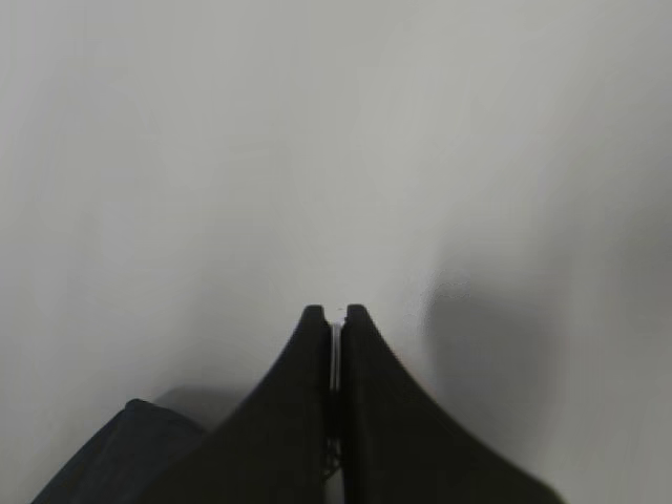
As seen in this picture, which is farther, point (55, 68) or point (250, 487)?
point (55, 68)

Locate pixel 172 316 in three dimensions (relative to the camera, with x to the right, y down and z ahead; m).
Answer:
(-0.071, 0.036, 0.223)

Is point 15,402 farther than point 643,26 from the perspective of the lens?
Yes

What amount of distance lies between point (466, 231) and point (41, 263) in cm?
20.2

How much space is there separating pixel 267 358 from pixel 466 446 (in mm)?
146

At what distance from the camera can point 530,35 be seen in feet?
0.613

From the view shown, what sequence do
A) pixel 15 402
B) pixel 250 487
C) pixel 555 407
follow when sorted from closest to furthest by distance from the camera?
pixel 250 487 < pixel 555 407 < pixel 15 402

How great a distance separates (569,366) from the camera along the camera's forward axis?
16.8 cm

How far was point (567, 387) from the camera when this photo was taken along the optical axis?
168 millimetres

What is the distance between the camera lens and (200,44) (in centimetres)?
23.6

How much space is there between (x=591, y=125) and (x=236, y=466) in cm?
16.3

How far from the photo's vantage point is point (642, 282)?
6.46 inches

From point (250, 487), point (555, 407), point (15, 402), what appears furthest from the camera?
point (15, 402)

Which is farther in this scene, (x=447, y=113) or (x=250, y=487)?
(x=447, y=113)

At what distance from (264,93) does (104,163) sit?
0.286ft

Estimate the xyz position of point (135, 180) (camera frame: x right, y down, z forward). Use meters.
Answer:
(-0.093, -0.024, 0.239)

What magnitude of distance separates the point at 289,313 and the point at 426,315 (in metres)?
0.055

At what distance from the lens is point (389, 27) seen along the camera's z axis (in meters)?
0.206

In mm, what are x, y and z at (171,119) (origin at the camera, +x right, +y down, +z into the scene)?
(-76, -52, 236)

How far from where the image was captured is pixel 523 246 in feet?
0.582

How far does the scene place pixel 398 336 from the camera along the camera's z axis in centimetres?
18.7

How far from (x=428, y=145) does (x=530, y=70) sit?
4.4 centimetres

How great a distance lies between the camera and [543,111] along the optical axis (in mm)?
182
